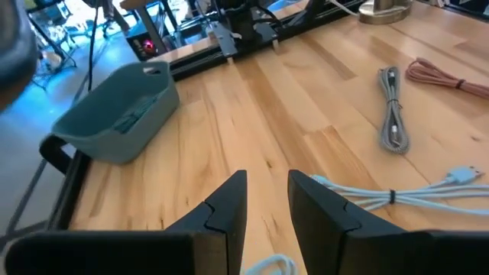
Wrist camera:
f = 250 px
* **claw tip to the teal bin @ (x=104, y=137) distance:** 33.5 centimetres
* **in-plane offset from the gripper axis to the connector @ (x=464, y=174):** 20.9 centimetres right; 6.2 centimetres down
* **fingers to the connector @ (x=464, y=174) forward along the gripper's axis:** 12.5 centimetres
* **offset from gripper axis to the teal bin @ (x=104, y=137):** 22.0 centimetres left; 6.4 centimetres down
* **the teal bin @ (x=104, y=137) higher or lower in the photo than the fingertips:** higher
